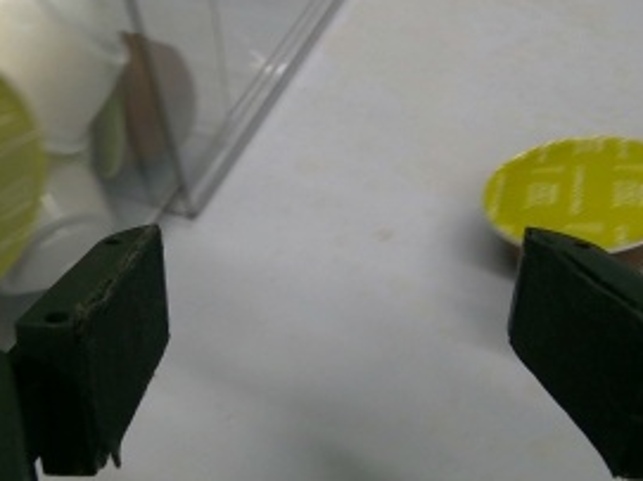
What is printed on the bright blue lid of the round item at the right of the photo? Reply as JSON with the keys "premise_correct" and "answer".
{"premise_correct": false, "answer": "The lid is not blue; it is yellow-green, with a pale repeating pattern printed on it."}
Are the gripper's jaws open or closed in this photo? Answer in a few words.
Open, with a wide gap.
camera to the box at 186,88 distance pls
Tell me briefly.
The box at 186,88 lies at roughly 0.183m from the camera.
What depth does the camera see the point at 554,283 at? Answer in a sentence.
The distance from the camera to the point at 554,283 is 0.086m.
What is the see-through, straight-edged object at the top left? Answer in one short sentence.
It is a clear plastic box or container.
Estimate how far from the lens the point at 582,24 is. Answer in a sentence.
In camera coordinates, the point at 582,24 has a depth of 0.272m.
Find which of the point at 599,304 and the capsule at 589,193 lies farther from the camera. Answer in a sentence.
Comparing how far the point at 599,304 and the capsule at 589,193 are from the camera, the farther is the capsule at 589,193.
